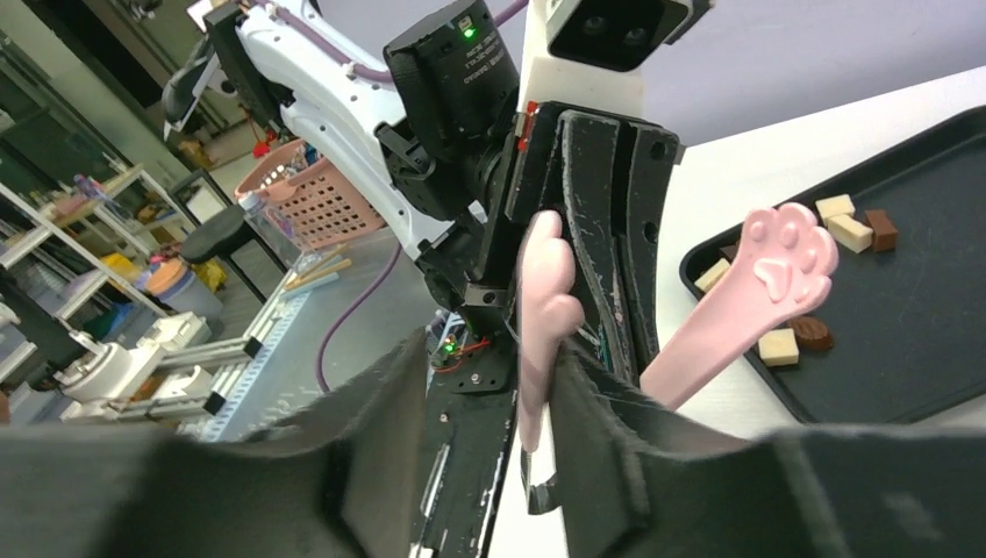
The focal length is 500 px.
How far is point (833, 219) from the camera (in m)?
0.46
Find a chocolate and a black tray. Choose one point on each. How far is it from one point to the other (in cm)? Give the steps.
Chocolate: at (878, 221), depth ≈ 43.8 cm
Black tray: at (901, 369), depth ≈ 36.3 cm
Difference in the image plane ≈ 12.4 cm
Depth difference = 43.8 − 36.3 = 7.5 cm
Straight-line distance = √(difference in the image plane² + depth difference²) = √(12.4² + 7.5²) = 14.5 cm
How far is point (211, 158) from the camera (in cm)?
472.2
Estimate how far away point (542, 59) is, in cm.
19.8
